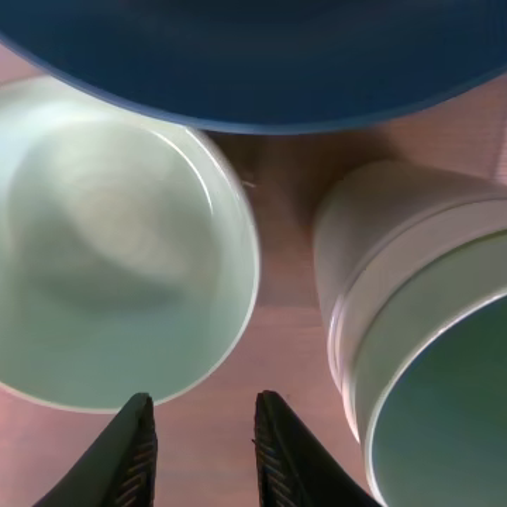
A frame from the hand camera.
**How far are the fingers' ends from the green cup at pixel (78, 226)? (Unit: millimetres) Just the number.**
136

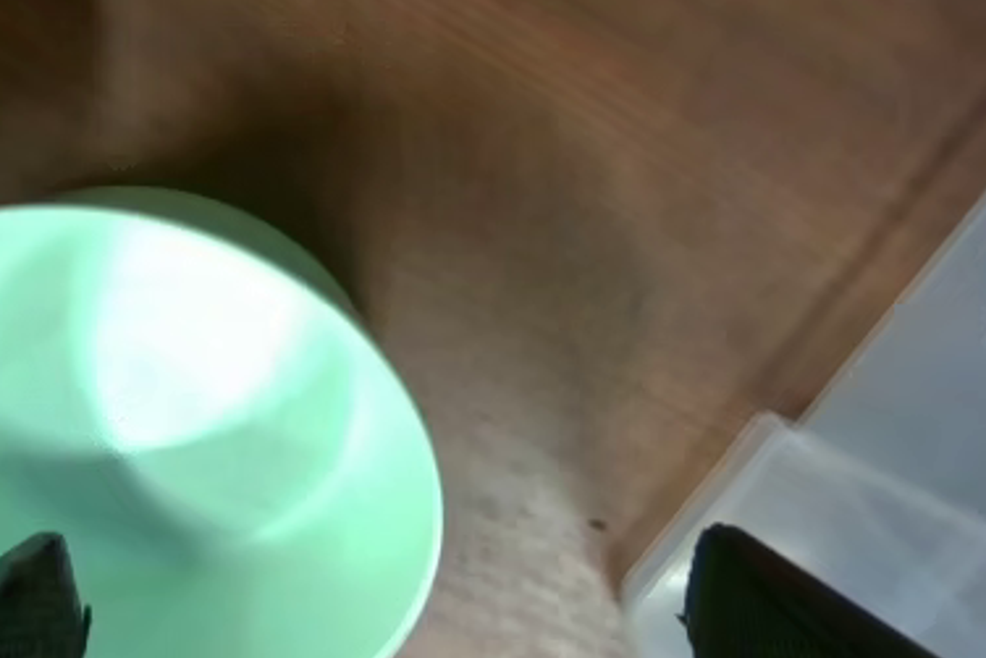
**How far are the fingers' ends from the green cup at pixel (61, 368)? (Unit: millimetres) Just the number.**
121

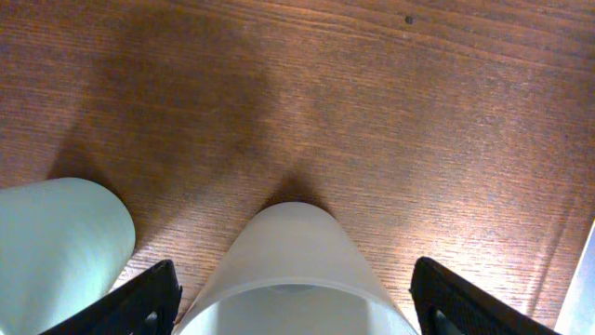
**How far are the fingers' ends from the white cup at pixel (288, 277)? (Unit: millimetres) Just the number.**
20

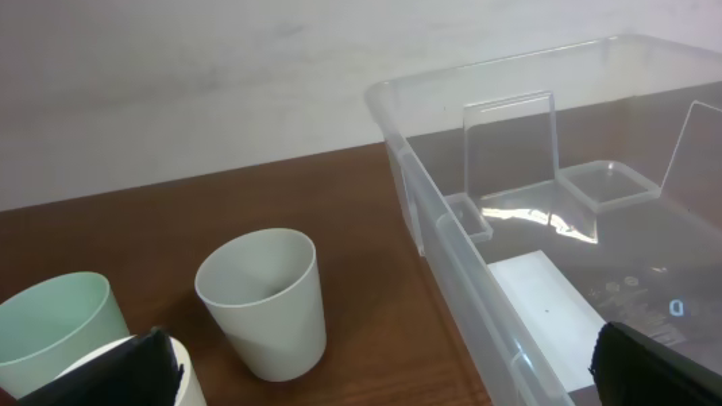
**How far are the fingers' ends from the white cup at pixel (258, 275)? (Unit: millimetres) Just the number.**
247

